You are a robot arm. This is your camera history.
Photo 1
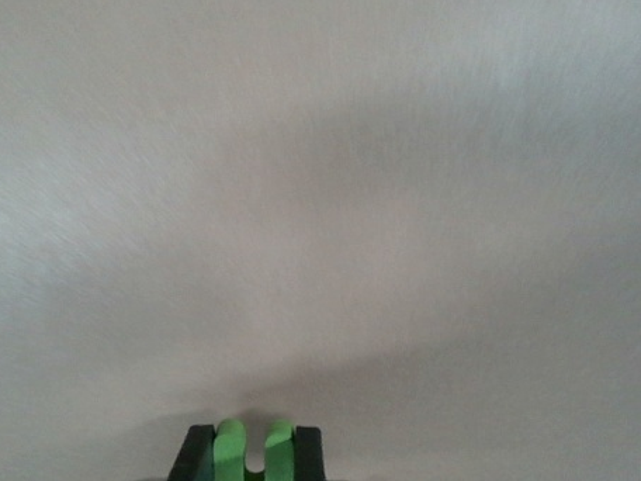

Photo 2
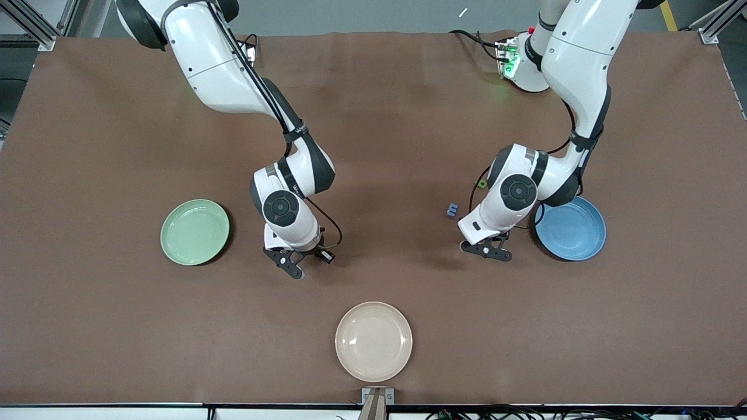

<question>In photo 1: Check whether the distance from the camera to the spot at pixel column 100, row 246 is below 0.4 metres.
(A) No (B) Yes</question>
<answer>B</answer>
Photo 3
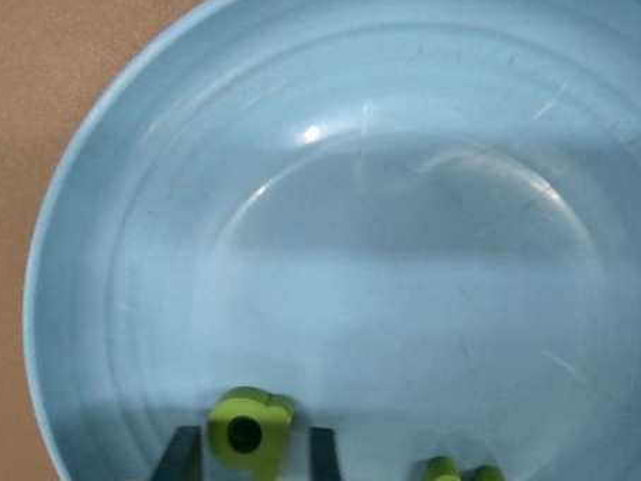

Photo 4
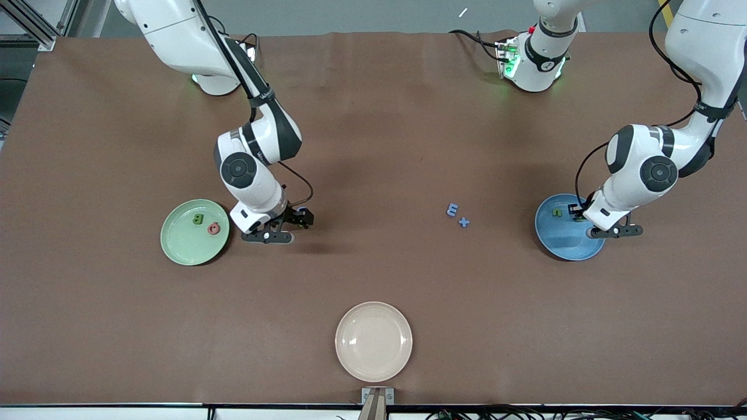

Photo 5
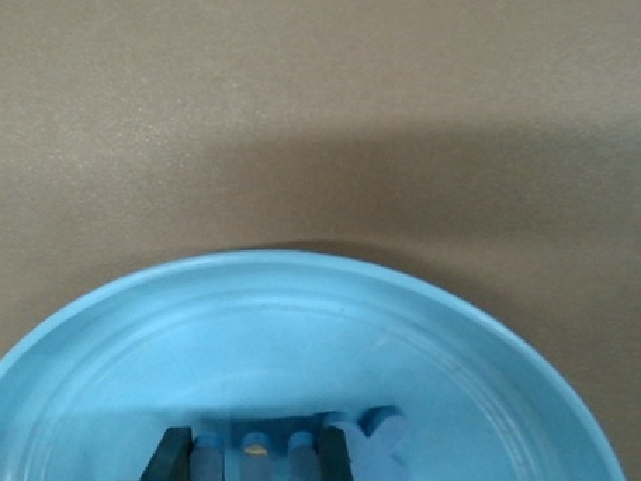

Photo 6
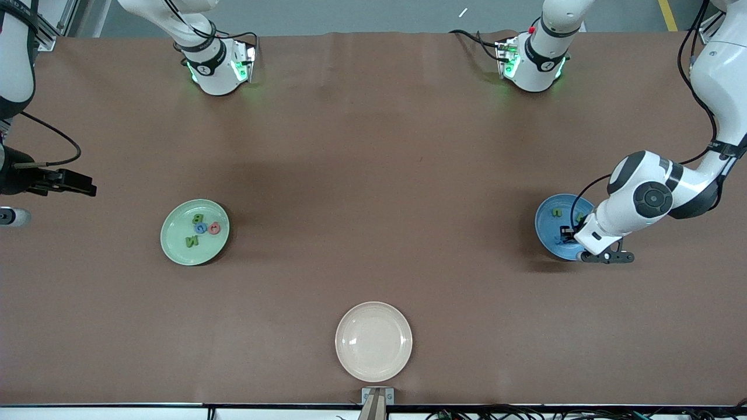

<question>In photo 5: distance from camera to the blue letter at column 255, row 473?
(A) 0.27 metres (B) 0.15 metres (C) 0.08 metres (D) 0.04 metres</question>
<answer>B</answer>
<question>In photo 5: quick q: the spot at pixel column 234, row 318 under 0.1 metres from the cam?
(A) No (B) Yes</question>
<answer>A</answer>
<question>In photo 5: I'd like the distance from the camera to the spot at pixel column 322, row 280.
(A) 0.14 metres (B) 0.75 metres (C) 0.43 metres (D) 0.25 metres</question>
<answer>A</answer>
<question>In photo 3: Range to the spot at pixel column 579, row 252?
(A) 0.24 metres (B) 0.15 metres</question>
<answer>B</answer>
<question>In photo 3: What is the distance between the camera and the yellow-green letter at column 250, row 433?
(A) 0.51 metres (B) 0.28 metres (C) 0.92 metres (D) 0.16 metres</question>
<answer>D</answer>
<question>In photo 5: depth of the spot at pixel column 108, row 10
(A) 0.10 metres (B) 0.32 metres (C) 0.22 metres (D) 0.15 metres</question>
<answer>D</answer>
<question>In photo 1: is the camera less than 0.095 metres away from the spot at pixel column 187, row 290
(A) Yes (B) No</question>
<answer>B</answer>
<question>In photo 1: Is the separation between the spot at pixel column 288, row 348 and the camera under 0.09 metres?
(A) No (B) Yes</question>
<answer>A</answer>
